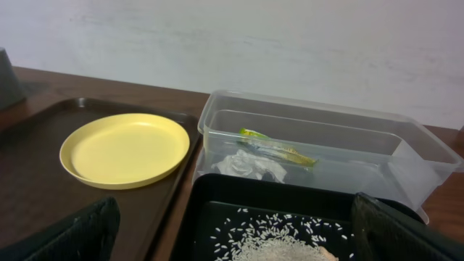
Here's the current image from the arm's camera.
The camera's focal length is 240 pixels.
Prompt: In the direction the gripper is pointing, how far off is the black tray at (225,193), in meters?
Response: 0.171 m

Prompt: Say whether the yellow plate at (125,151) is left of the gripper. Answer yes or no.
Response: yes

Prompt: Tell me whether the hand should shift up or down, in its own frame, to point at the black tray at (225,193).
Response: down

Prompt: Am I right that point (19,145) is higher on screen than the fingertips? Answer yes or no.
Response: yes

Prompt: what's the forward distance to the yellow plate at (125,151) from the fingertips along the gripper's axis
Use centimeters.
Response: 25.4 cm

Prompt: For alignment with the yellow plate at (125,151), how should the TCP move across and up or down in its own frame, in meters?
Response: 0.170 m to the left, then 0.116 m down

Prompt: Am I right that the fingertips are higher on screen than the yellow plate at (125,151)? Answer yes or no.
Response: no

